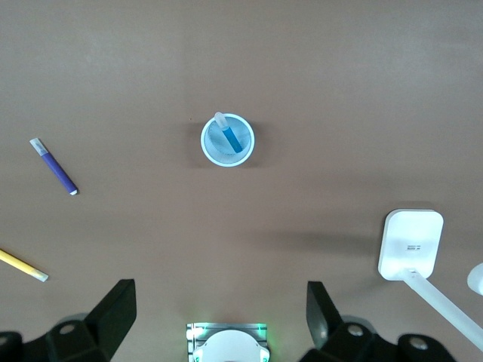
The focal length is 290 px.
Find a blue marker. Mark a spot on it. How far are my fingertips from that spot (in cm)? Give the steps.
Where the fingertips would meet: pixel (224, 288), depth ≈ 16.4 cm
Blue marker: pixel (47, 157), depth ≈ 59.1 cm
Ahead = object depth - fingertip depth = 59.1 - 16.4 = 42.7 cm
Right of the fingertips ≈ -38.8 cm
Down from the fingertips ≈ -10.9 cm
Total distance = √(ahead² + right² + down²) = √(42.7² + (-38.8)² + (-10.9)²) = 58.7 cm
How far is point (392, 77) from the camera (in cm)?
55.9
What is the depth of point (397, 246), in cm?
63.2
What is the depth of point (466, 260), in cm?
66.4
